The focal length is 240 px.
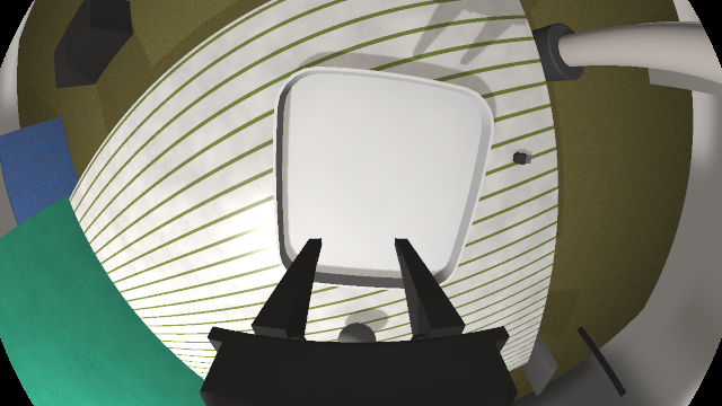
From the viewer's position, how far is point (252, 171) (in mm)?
292

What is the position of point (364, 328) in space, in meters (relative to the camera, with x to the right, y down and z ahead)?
(0.007, 0.210, 0.362)

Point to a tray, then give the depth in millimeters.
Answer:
(376, 171), 290 millimeters

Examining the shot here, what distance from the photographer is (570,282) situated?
4.474 ft

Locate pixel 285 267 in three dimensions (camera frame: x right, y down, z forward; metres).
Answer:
(-0.105, 0.091, 0.317)

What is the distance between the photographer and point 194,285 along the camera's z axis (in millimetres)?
372

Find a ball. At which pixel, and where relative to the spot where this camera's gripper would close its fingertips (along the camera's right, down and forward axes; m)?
(357, 333), offset (-0.005, 0.189, 0.212)

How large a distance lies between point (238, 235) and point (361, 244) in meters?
0.185

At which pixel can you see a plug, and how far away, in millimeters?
(521,158), 276 millimeters

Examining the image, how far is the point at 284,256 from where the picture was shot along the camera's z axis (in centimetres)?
32.6

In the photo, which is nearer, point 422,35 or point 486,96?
point 422,35

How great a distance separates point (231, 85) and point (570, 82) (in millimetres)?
1516

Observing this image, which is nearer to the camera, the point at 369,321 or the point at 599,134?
the point at 369,321

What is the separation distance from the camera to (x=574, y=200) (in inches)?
42.94

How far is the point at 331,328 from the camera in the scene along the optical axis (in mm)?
403

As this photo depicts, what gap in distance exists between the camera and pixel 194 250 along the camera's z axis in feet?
1.117

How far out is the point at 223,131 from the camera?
270 mm

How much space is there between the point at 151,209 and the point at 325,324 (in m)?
0.381

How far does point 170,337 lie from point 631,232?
324.2 centimetres
